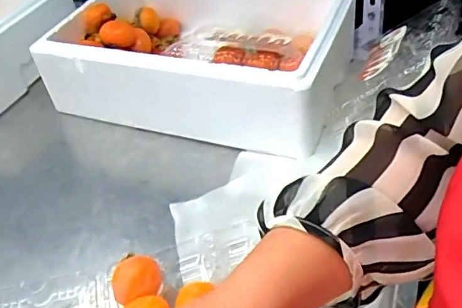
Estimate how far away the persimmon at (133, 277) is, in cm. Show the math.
Opposite edges: (111, 280), (162, 280)
True span ~ 5.6 cm
Apparent span = 162 - 111 = 51 px
Focal length ~ 490 px
Depth = focal length * true span / apparent span = 490 * 5.6 / 51 = 53.8 cm
